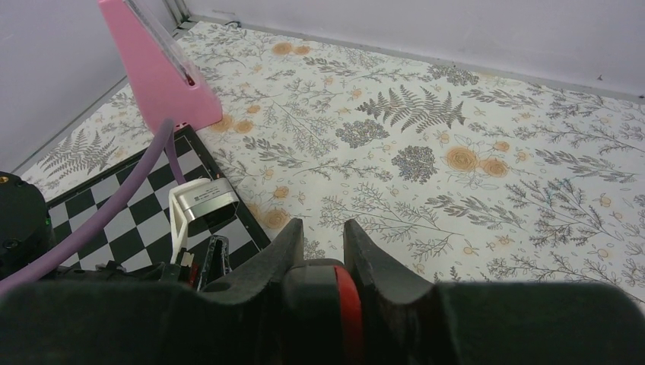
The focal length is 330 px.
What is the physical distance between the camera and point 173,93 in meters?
0.463

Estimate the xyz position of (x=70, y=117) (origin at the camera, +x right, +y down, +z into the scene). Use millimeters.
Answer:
(-497, -134, 633)

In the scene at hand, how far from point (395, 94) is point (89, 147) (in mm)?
497

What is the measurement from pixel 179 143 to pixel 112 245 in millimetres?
163

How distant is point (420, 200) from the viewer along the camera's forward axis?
400 millimetres

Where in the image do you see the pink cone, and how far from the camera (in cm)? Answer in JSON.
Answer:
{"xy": [156, 72], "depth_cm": 43.6}

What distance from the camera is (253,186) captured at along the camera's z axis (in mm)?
441

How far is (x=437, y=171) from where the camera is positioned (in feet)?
1.381

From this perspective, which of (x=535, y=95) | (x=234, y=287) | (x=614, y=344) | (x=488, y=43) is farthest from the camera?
(x=488, y=43)

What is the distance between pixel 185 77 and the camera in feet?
1.538

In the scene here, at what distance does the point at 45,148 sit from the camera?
1.836 feet

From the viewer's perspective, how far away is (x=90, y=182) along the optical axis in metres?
0.452

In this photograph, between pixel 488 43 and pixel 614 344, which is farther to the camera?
pixel 488 43

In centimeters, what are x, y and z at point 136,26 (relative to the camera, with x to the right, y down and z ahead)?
(-22.8, -19.3, 39.3)

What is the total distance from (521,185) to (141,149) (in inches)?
21.25

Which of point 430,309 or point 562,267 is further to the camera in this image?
point 562,267

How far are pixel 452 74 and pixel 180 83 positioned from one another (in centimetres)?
41.0

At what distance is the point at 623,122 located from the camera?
1.411 feet
